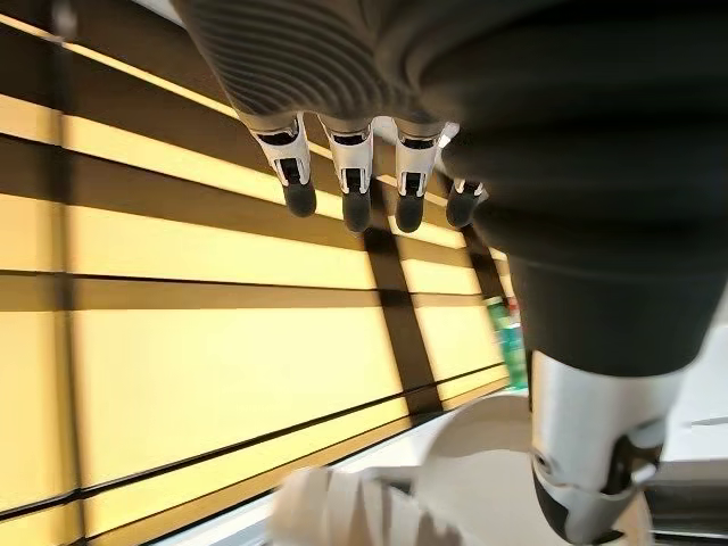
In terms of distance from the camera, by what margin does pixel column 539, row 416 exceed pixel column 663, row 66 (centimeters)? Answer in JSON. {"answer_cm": 6}
